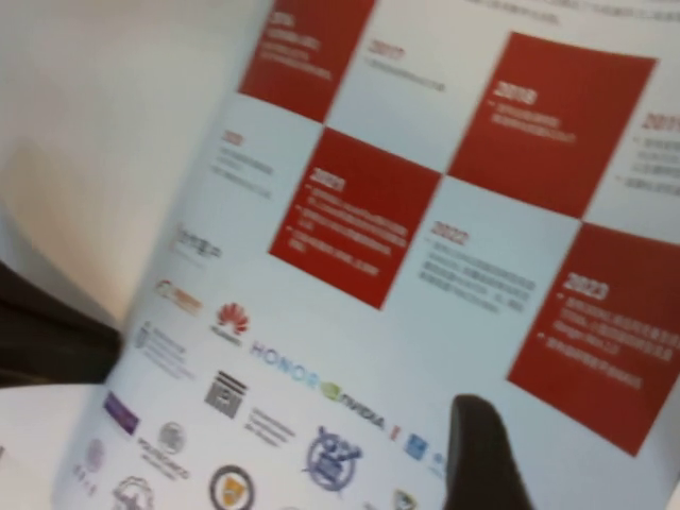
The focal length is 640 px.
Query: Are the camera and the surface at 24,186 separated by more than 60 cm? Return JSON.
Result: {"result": false}
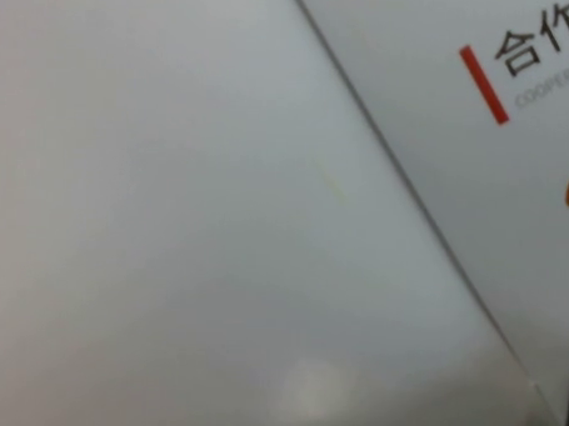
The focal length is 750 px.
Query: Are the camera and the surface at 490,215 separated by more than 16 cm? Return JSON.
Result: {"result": false}
